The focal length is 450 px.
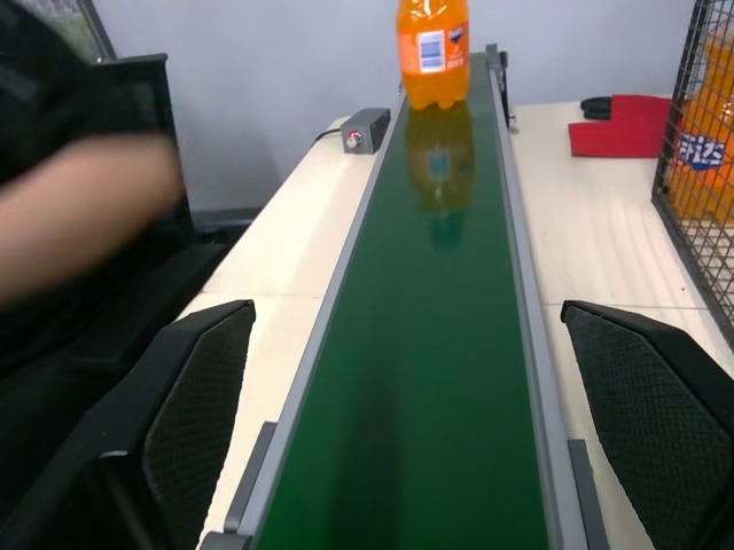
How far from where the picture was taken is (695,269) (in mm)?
293

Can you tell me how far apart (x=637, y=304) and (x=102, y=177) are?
0.443 metres

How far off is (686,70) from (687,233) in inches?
4.44

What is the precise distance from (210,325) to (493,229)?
190mm

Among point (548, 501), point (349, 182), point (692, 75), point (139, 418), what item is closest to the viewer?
point (139, 418)

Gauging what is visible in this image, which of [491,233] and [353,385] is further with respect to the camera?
[491,233]

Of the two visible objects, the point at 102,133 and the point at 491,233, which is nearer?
the point at 491,233

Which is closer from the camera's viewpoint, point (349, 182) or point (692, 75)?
point (692, 75)

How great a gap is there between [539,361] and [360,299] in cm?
8.2

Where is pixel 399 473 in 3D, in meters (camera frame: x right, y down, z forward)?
(0.010, 0.060, 0.138)

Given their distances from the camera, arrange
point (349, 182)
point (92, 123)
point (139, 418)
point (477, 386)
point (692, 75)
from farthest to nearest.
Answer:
1. point (349, 182)
2. point (92, 123)
3. point (692, 75)
4. point (477, 386)
5. point (139, 418)

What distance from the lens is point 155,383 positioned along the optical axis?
0.211ft

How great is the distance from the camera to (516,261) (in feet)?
0.708

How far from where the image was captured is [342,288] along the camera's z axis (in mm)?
220

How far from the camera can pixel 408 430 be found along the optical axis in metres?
0.150

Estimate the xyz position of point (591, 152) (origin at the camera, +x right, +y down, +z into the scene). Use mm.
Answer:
(222, -123, 446)

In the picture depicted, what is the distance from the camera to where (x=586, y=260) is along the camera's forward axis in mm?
323

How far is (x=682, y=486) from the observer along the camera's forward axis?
0.064 meters

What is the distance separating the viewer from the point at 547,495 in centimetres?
12.5

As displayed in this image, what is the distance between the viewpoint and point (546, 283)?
311 millimetres

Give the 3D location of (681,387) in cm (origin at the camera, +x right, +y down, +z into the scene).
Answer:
(4.5, 1.6, 6.4)

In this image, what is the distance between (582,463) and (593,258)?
22.5cm

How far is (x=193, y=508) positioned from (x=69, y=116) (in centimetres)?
44.6
